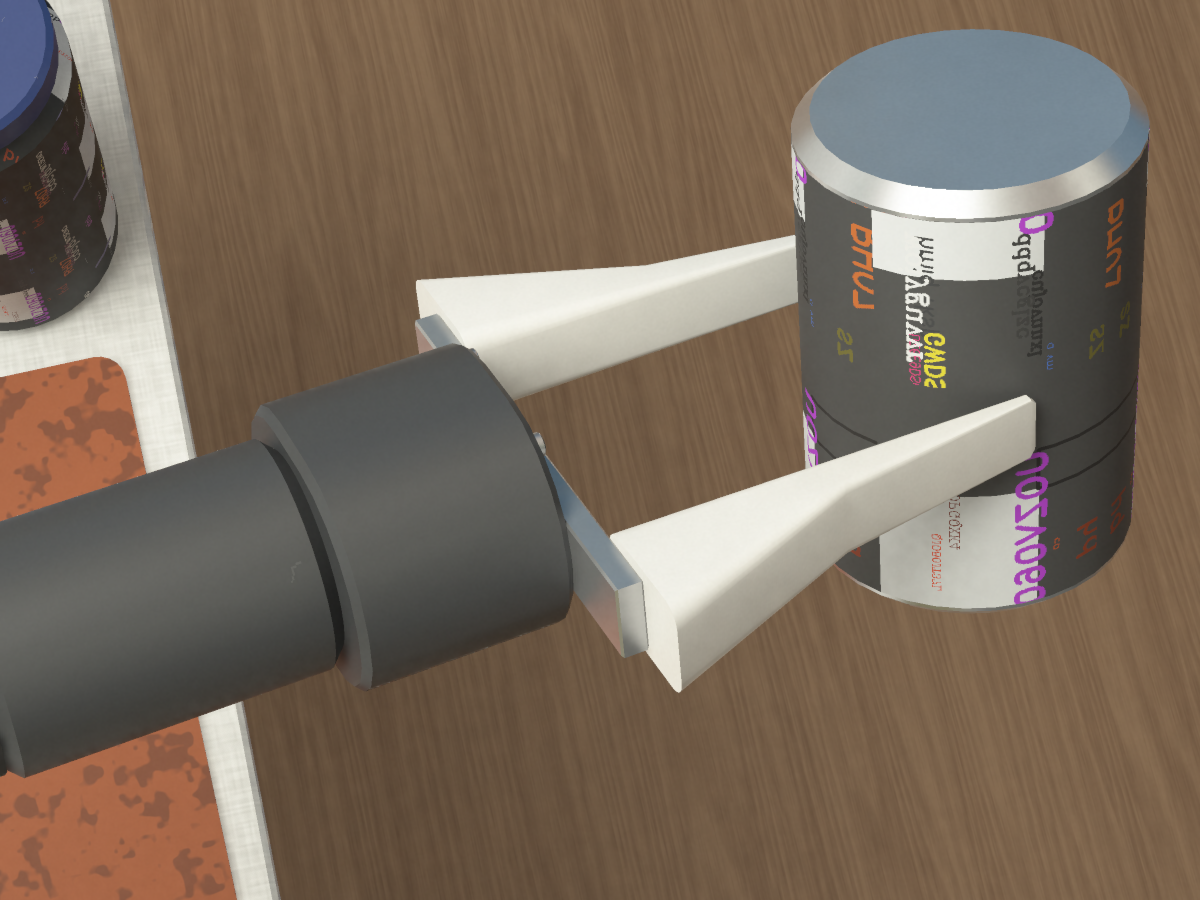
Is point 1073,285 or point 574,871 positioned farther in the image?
point 574,871

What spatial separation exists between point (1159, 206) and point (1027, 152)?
4.552 feet

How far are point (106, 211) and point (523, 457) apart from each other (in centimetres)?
42.5

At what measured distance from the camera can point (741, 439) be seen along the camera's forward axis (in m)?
1.83

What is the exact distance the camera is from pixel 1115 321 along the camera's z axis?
1.879ft

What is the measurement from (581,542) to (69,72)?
36.6 centimetres

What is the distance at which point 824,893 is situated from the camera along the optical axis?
68.52 inches

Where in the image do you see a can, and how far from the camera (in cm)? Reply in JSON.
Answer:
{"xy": [976, 297], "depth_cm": 55.4}

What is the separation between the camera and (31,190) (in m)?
0.85

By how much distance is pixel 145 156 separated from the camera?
1.88 metres

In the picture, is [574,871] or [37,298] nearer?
[37,298]

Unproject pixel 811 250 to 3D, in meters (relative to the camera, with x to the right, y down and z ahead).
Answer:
(0.044, -0.042, 0.574)

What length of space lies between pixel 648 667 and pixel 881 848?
189 millimetres

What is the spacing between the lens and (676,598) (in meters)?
0.52

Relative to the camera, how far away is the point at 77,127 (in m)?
0.86

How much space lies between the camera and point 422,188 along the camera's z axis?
6.166 ft

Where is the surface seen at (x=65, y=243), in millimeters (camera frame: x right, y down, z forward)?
(-175, -68, 902)

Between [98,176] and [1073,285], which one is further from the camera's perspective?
[98,176]
